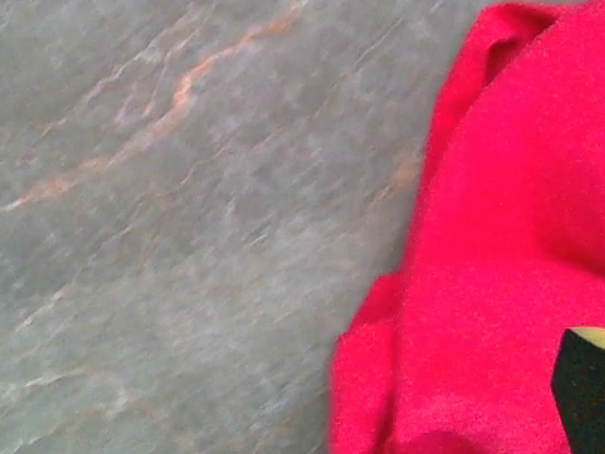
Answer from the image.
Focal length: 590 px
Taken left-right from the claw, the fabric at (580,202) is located 11.1 cm right.
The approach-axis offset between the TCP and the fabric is 10.8 cm.
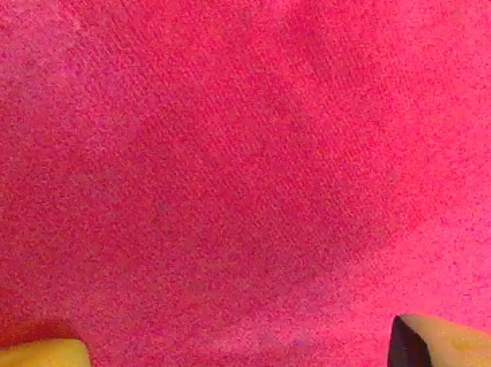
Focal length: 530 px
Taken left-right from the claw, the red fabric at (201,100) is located 0.4 cm left.
